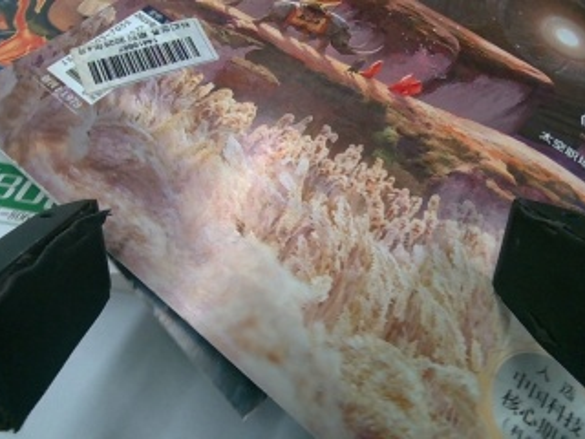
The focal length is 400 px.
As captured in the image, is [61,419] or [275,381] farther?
[61,419]

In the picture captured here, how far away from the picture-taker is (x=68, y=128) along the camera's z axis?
96mm

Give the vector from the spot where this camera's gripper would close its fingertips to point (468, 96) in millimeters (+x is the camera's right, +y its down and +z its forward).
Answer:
(45, -42, 0)

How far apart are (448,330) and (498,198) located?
0.036 metres

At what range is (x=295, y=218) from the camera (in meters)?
0.091

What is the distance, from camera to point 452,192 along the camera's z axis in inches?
3.86

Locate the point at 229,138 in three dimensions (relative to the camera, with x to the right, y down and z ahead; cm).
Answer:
(-1.6, -2.0, 9.9)

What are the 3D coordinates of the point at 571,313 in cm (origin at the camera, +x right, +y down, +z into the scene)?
(4.9, 1.6, 7.1)

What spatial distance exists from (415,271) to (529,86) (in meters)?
0.074

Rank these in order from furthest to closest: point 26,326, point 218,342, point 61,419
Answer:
point 61,419 → point 218,342 → point 26,326

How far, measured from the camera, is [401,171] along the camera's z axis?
0.099 metres

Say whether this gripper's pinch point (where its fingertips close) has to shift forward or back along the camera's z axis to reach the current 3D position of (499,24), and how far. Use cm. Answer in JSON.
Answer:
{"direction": "forward", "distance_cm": 2.0}

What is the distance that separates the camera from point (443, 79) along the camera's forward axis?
0.383ft

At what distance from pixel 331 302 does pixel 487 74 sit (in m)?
0.087

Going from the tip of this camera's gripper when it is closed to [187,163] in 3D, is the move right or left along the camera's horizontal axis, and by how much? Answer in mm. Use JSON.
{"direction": "left", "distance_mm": 30}

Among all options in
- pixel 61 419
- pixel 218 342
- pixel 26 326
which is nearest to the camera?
pixel 26 326

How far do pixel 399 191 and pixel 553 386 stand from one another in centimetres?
5.1

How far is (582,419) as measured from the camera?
8.0 centimetres

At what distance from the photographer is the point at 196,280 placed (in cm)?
8.4

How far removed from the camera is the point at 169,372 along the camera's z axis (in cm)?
11.0

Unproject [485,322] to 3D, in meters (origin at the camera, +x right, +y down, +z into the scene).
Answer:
(0.041, 0.022, 0.086)

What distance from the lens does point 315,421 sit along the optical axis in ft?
0.245

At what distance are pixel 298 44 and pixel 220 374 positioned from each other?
93 millimetres

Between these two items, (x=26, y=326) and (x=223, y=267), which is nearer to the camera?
(x=26, y=326)

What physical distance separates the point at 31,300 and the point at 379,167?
7.8 centimetres

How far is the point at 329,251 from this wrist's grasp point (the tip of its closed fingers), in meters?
0.025
